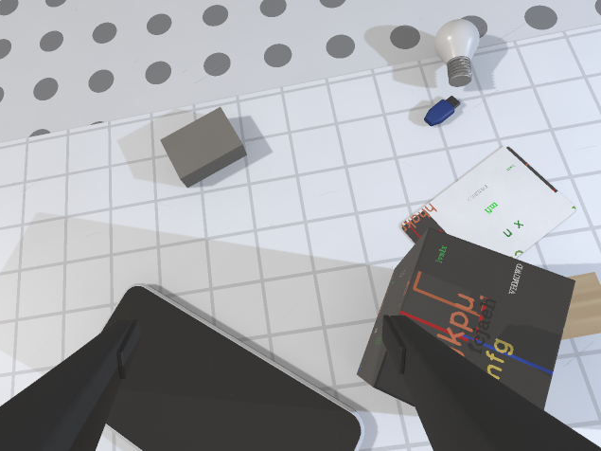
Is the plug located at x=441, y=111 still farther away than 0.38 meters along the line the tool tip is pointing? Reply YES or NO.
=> NO
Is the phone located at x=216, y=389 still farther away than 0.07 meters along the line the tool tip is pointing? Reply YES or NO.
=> YES
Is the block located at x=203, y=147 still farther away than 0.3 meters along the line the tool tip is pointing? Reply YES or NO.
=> NO
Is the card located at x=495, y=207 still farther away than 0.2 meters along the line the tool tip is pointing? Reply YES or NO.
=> NO
